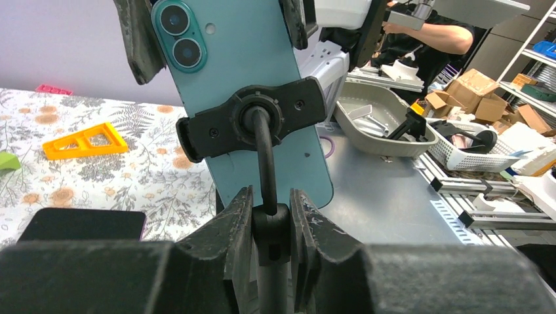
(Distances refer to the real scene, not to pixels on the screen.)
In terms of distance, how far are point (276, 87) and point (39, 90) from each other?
773 millimetres

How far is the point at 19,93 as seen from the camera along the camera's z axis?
633 millimetres

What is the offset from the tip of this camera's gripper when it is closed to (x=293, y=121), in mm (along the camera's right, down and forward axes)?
(10, -40, 9)

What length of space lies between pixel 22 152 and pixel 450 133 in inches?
53.04

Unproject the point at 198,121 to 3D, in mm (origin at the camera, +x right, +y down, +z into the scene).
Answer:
(-44, -21, 152)

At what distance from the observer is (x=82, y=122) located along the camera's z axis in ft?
1.976

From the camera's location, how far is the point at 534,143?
208.1 centimetres

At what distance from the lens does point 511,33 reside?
13.171 ft

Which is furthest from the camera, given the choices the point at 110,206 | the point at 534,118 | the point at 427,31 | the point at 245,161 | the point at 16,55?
the point at 534,118

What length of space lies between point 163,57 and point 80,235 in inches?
13.76

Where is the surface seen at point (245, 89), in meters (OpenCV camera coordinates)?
(-0.018, -0.038, 0.153)

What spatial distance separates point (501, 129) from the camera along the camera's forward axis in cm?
286.0

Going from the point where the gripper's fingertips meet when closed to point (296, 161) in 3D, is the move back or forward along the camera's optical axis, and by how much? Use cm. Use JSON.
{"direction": "forward", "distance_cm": 3.0}

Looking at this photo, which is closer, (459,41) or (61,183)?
(61,183)

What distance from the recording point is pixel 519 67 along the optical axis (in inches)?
155.78

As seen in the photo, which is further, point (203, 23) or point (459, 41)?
point (459, 41)

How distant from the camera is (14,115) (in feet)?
1.868

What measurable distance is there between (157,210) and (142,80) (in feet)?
1.228

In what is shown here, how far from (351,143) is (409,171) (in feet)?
0.546

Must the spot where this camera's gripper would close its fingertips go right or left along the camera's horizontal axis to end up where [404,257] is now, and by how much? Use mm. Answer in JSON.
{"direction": "right", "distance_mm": 17}

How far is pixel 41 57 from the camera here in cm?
63.3

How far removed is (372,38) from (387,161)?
359 mm

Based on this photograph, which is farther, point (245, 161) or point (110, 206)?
point (110, 206)

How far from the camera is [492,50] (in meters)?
4.172

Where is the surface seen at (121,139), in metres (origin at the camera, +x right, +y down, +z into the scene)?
(-0.317, -0.041, 0.563)

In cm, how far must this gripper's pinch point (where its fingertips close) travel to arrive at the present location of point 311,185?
4.1

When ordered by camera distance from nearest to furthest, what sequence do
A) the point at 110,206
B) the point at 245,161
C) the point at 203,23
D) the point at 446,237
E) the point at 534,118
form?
the point at 203,23
the point at 245,161
the point at 110,206
the point at 446,237
the point at 534,118
